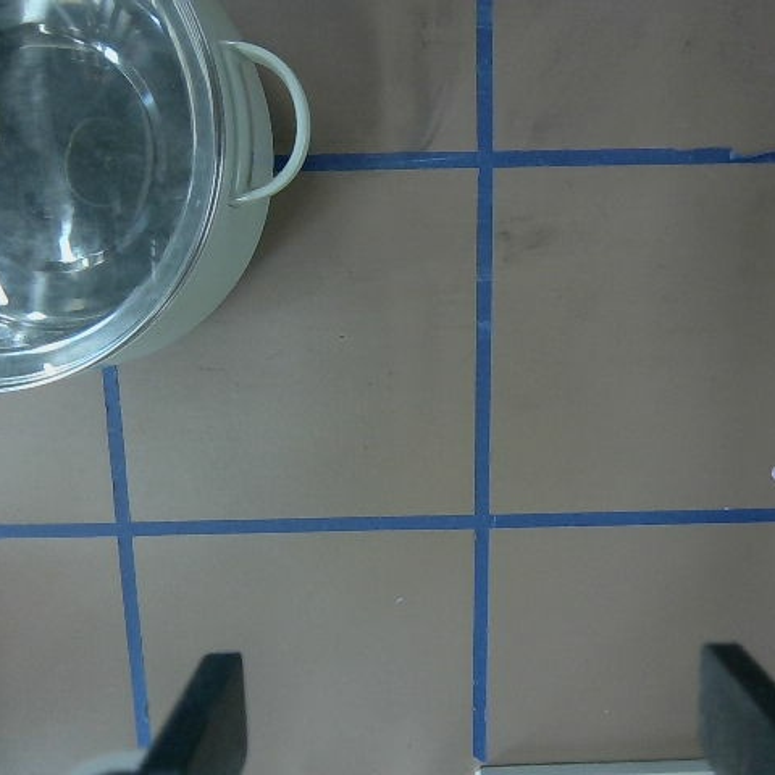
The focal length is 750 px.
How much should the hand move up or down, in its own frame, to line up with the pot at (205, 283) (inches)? up by 3.6
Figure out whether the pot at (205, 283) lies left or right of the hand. left
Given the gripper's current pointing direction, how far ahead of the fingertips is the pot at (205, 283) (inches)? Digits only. 8.9
